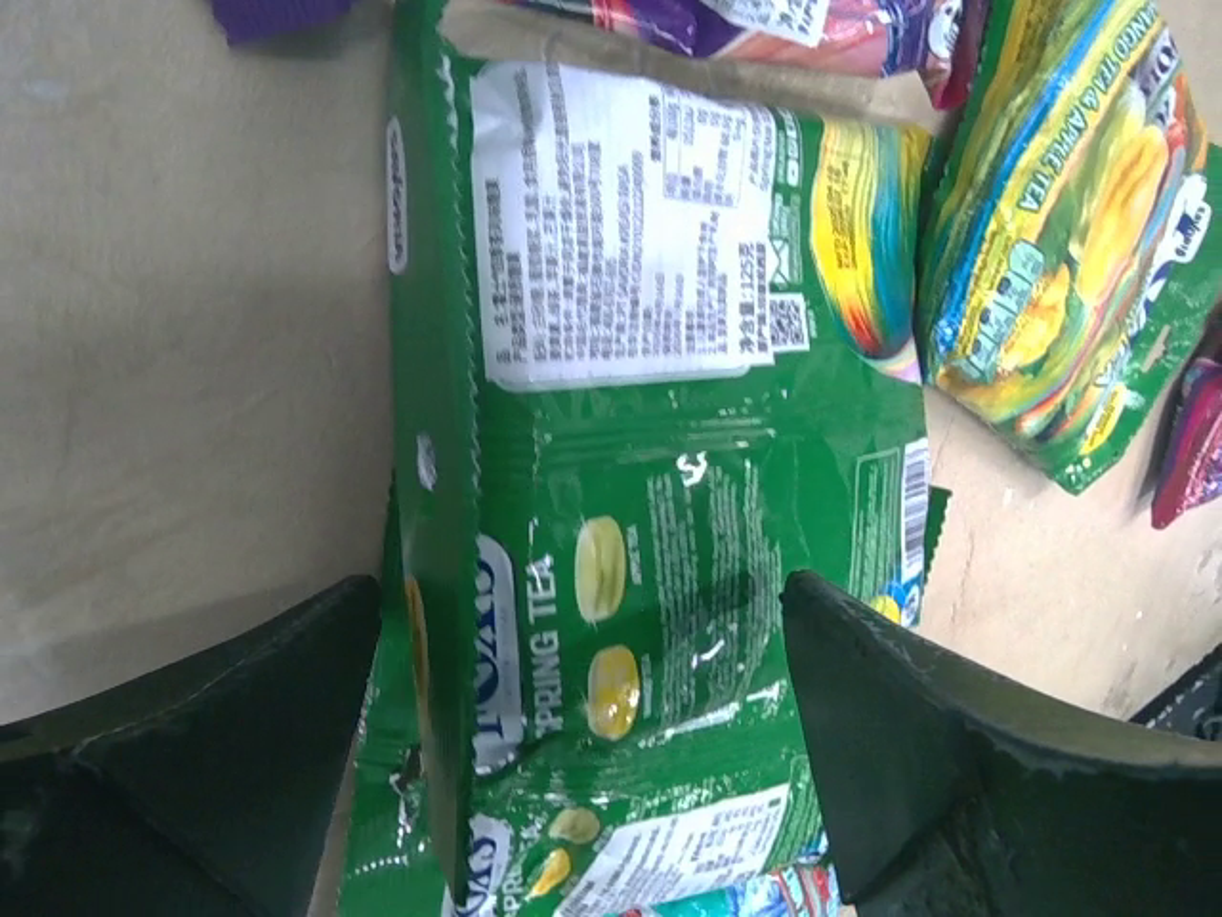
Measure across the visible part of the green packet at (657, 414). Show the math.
Real span ≈ 15.8 cm
Endpoints: (656, 85), (660, 817)
Span in pixels = √((660 − 656)² + (817 − 85)²) = 732 px
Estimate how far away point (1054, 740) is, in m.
0.07
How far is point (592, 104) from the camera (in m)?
0.12
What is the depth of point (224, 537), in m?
0.14
